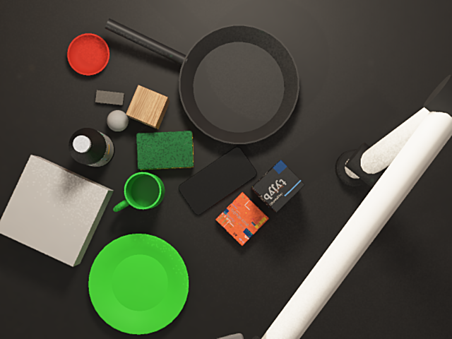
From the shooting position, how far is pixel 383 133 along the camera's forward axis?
1526 millimetres

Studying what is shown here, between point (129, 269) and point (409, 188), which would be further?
point (129, 269)

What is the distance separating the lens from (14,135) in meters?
1.526

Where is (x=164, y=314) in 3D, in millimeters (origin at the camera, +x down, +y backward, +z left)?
(291, -1498, 124)

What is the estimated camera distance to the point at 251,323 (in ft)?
4.959

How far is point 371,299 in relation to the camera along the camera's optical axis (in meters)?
1.513

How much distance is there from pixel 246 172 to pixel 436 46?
467 millimetres

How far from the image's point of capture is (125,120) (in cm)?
149.3

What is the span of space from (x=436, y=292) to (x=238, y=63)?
61.4 centimetres

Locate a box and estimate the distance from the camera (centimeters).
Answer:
[277, 186], 139.7 centimeters

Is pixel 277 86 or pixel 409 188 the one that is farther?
pixel 277 86

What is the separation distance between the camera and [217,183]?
1.514 meters

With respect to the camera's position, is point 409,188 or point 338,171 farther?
point 338,171

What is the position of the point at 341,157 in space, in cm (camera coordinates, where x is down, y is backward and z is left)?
(-2.3, -149.1, -23.0)

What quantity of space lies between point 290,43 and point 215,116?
0.215 meters

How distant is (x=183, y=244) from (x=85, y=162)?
27.1 centimetres

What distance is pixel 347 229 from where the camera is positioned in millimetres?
1036

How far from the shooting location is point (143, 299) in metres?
1.509

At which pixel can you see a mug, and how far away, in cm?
(142, 191), 151.8 cm
